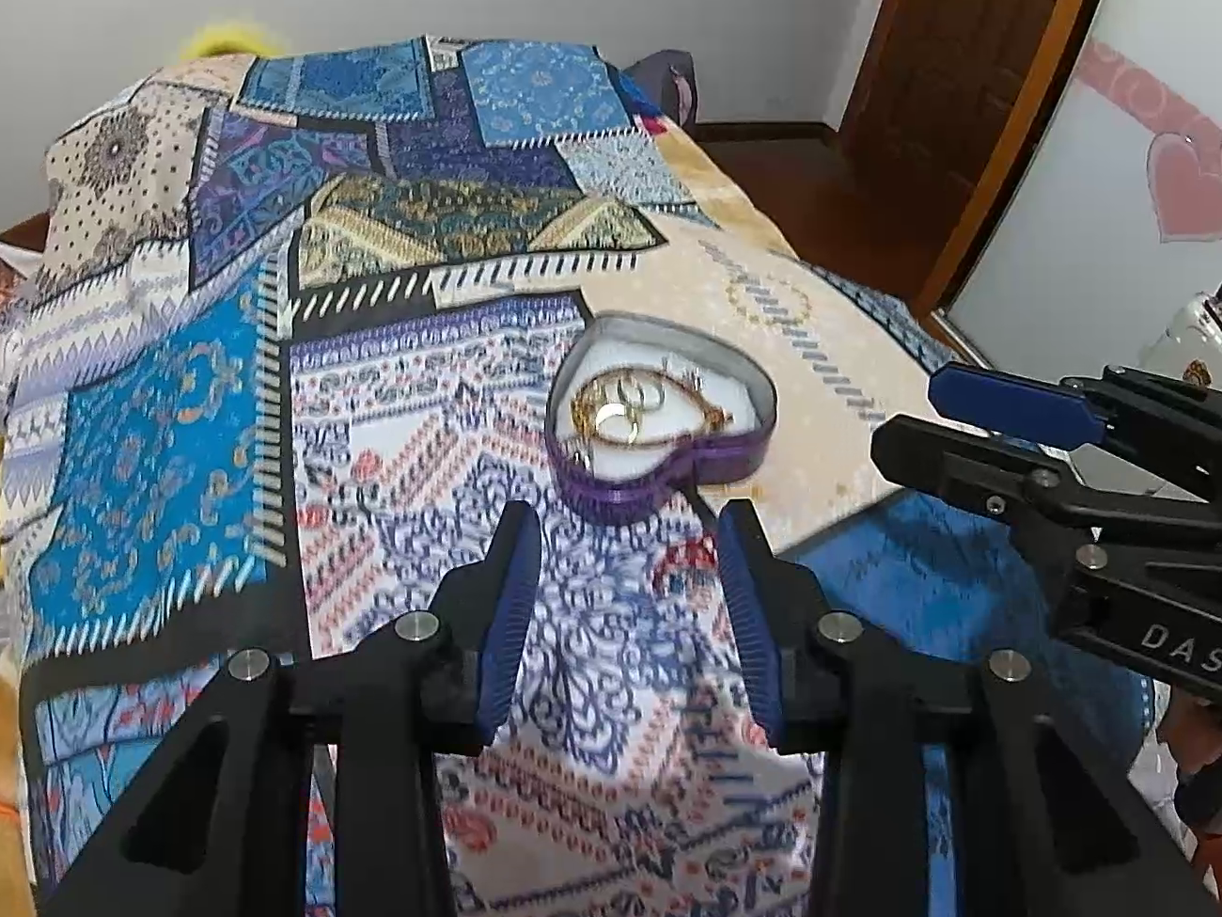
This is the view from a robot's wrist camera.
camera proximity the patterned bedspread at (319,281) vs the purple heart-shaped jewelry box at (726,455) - the purple heart-shaped jewelry box
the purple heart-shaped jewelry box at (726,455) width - 9.5 centimeters
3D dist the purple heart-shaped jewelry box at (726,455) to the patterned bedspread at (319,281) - 24.0 centimeters
